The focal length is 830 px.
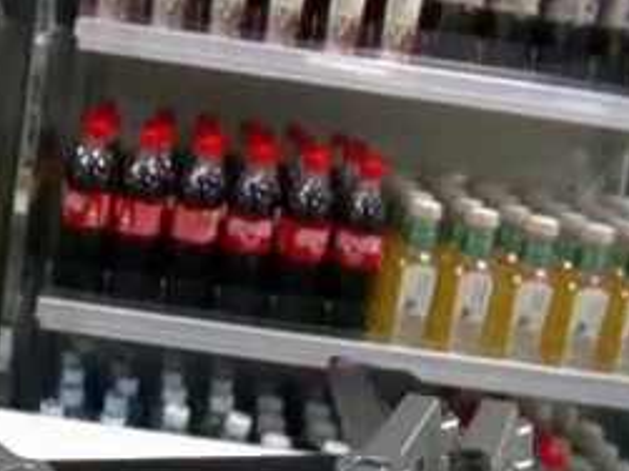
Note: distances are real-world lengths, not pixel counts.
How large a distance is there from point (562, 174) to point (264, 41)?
0.643 meters

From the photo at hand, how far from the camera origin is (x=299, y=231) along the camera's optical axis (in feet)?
3.518

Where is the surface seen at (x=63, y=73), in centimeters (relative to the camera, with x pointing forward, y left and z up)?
(94.9, 29.7, 19.2)

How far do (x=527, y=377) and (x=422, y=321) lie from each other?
14.3 cm

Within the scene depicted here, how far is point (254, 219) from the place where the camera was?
106.2 cm

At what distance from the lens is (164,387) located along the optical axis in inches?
45.27

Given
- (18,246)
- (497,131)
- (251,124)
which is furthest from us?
(497,131)

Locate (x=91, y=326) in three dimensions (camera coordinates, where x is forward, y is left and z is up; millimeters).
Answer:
(1011, 278, -115)

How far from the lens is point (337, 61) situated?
1.031m

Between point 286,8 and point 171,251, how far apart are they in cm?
34.0

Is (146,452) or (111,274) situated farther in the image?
(111,274)

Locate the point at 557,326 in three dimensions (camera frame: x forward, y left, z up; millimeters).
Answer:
(1153, -303, -116)

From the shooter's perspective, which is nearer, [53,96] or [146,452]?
[146,452]

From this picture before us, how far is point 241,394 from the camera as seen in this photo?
4.088 ft

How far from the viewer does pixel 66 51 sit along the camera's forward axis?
94.3cm

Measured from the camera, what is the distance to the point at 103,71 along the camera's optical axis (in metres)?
1.266

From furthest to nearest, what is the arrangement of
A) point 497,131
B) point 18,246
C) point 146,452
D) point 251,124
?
point 497,131 → point 251,124 → point 18,246 → point 146,452

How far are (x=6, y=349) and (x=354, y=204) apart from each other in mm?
468

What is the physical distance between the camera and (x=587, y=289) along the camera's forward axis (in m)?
1.142

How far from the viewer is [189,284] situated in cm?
106.7

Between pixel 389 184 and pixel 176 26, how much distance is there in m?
0.386

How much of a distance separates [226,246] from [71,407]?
311 mm

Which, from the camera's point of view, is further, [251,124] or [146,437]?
[251,124]
